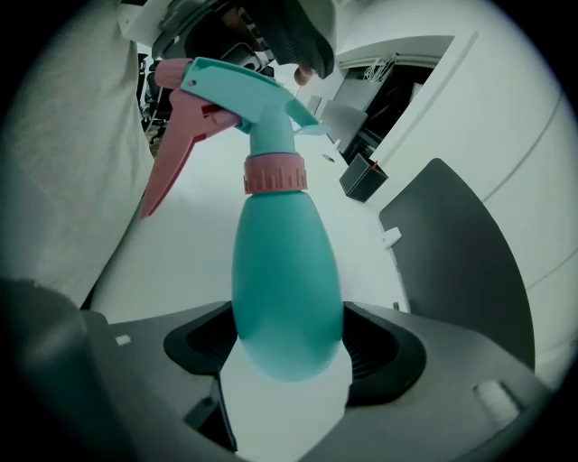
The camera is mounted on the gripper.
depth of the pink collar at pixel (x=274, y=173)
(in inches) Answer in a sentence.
The depth of the pink collar at pixel (x=274, y=173) is 2.7 inches.

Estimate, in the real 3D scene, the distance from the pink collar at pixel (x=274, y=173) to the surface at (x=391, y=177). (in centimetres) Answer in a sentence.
Taking depth into account, the pink collar at pixel (x=274, y=173) and the surface at (x=391, y=177) are 74.0 centimetres apart.

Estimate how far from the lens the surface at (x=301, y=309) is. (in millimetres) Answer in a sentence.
From the lens, the surface at (x=301, y=309) is about 69 millimetres away.

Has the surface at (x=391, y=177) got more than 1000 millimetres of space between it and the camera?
no

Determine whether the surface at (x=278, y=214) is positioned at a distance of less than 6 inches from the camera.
yes

